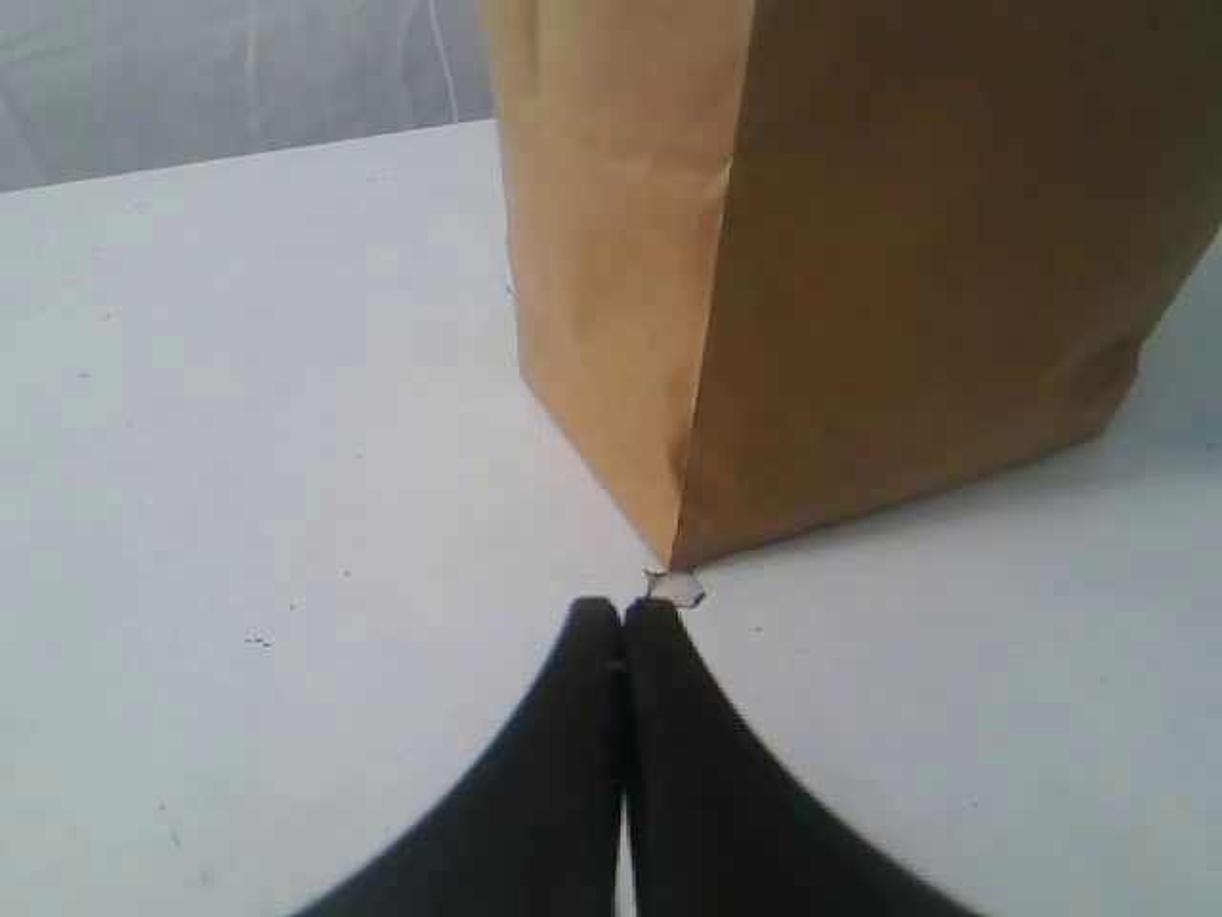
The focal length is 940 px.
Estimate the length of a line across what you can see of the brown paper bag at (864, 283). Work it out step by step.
True size ~ 23.7 cm
Edges: (516, 283), (1180, 283)
Size in pixels = 1180 - 516 = 664 px
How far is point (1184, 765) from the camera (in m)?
0.26
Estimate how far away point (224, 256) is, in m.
0.56
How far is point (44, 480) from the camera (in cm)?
38.9
